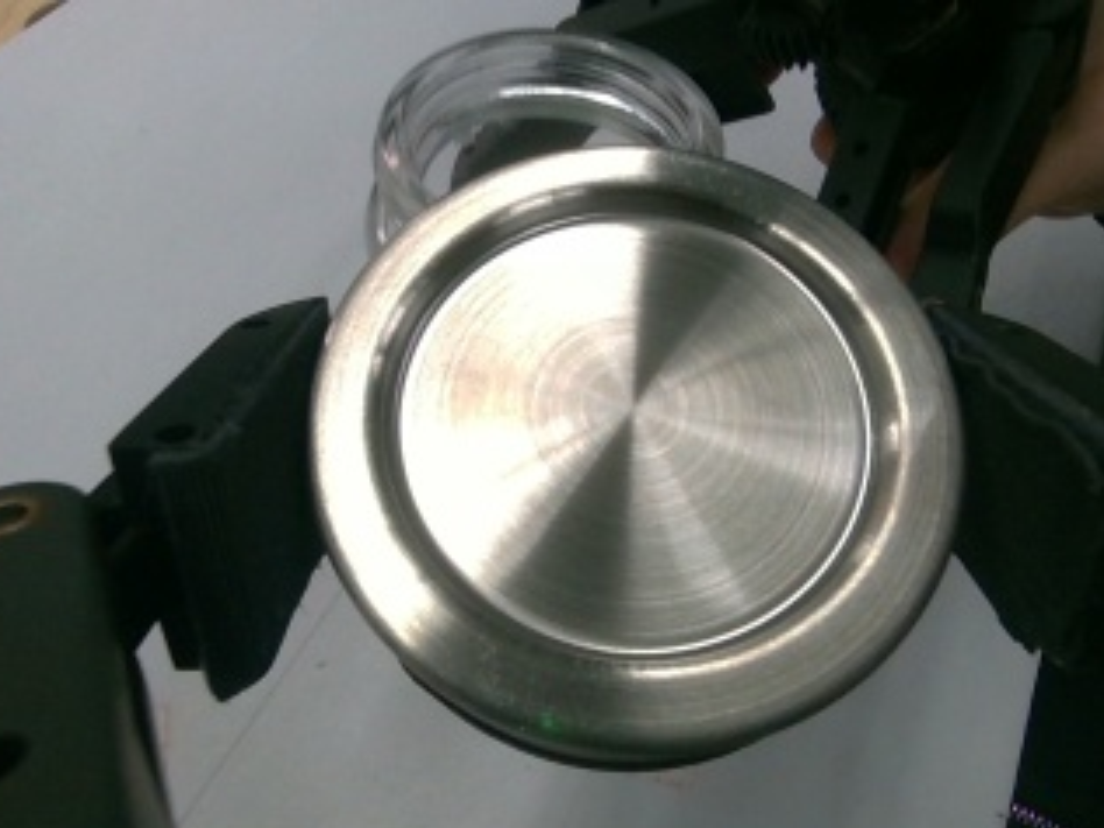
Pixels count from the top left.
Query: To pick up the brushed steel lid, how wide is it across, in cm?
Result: Approx. 7.0 centimetres
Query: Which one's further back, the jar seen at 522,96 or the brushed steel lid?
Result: The jar
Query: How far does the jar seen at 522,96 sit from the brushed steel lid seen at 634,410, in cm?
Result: Approx. 10.4 centimetres
